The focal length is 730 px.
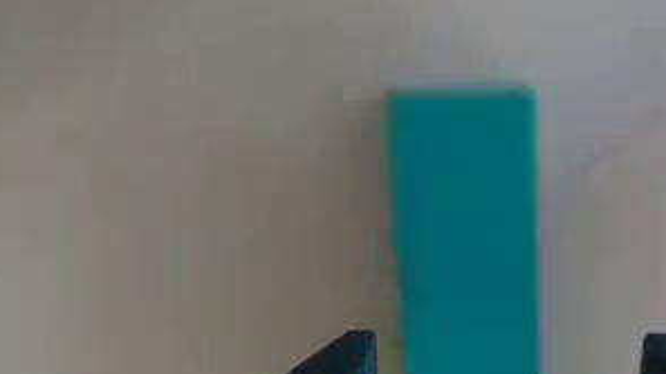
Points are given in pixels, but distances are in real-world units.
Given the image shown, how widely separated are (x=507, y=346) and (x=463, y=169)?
35 mm

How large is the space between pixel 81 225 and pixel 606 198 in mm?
99

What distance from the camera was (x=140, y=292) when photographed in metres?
0.14

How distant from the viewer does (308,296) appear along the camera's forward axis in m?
0.14

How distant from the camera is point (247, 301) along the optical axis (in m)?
0.14

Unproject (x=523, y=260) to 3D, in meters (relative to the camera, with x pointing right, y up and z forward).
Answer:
(0.036, -0.014, 0.133)

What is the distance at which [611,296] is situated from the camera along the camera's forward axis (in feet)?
0.46

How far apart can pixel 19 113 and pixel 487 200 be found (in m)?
0.09

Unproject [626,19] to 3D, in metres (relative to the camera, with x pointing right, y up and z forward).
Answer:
(0.056, 0.032, 0.134)

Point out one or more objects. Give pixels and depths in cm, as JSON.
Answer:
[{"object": "green block", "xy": [467, 290], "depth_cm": 13.3}]

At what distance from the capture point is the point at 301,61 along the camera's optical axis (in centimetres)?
13.7

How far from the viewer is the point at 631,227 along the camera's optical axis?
0.14 m

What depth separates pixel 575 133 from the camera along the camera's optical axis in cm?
13.7

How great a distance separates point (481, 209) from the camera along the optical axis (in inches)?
5.21
